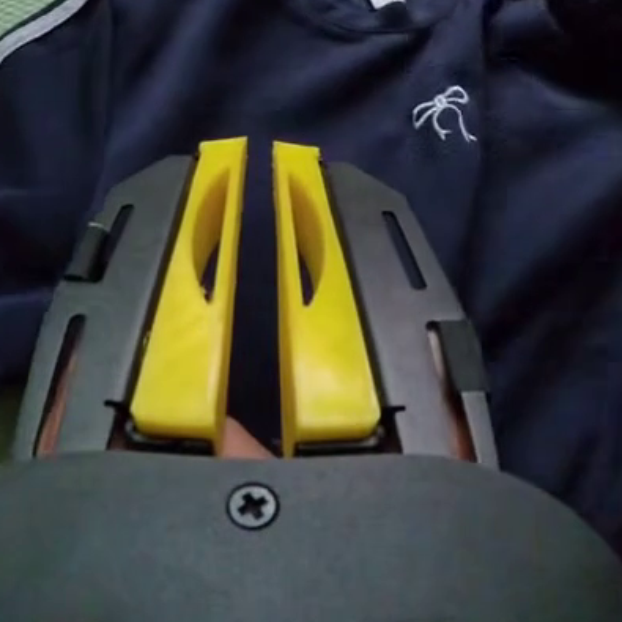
[request] camera to the spot at pixel (540, 96) distance pls
[reply] 26.8 cm
[request] Work out how far the spot at pixel (537, 367) is from the camera's viewpoint.
[reply] 24.1 cm
[request] Please give distance of the spot at pixel (537, 367) from the spot at pixel (550, 104).
[reply] 17.8 cm
[request] Can you estimate how far the spot at pixel (386, 71) is from the spot at pixel (273, 48)?
[reply] 7.6 cm
[request] In three-dimensional space, how far apart are the spot at pixel (540, 388) and the spot at pixel (540, 96)?
[reply] 19.5 cm
[request] distance from camera to the spot at pixel (540, 388)?
[reply] 24.0 cm
[request] The spot at pixel (350, 18) is how far from the camera?
[reply] 25.4 cm
